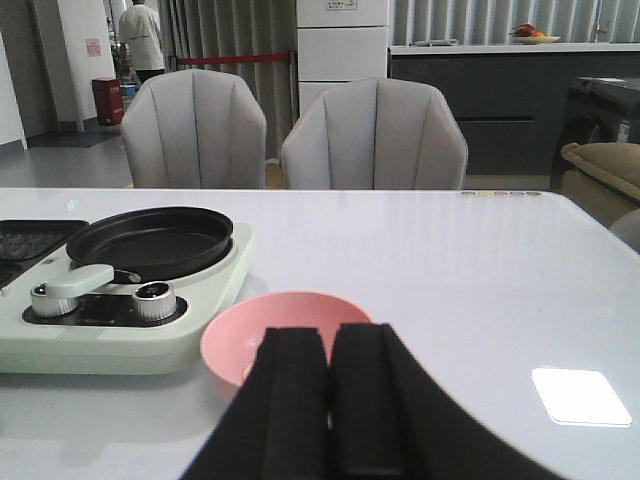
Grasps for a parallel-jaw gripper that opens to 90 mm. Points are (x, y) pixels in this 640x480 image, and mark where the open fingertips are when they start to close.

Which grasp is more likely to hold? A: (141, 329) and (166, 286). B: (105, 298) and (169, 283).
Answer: A

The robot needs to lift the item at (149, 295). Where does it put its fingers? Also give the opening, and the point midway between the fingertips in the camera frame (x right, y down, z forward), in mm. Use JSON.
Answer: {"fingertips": [[120, 313], [188, 300]], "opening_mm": 53, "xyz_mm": [-131, 63, 400]}

